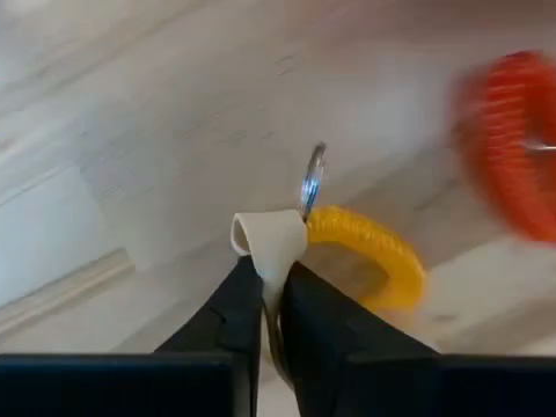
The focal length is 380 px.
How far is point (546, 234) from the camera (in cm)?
12.2
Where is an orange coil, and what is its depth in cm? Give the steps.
Location: (538, 181)
Endpoints: (529, 52), (539, 240)
Span in the image = sqrt((539 - 529)^2 + (240 - 52)^2) = 188 px
Physical span ≈ 6.0 cm
Depth = focal length * physical span / span in the image = 380 * 6.0 / 188 = 12.1 cm
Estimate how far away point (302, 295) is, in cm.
7.8
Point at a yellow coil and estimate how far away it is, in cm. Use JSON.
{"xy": [339, 226], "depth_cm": 11.7}
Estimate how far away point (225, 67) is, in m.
0.116
